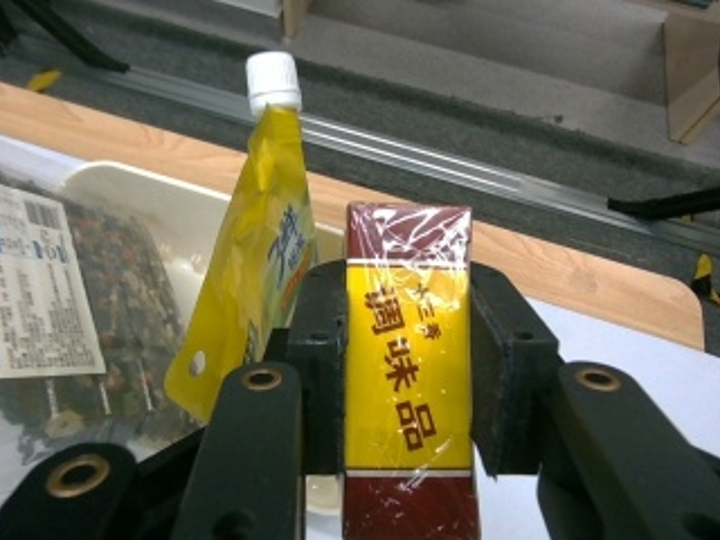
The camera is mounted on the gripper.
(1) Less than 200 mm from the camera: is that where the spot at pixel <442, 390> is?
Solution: yes
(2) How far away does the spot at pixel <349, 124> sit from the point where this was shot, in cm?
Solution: around 129.8 cm
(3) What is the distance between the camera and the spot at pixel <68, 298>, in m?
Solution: around 0.226 m
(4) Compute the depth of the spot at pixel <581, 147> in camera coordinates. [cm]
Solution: around 131.9 cm
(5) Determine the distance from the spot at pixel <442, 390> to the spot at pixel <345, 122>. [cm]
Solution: around 127.9 cm
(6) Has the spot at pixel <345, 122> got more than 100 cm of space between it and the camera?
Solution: yes
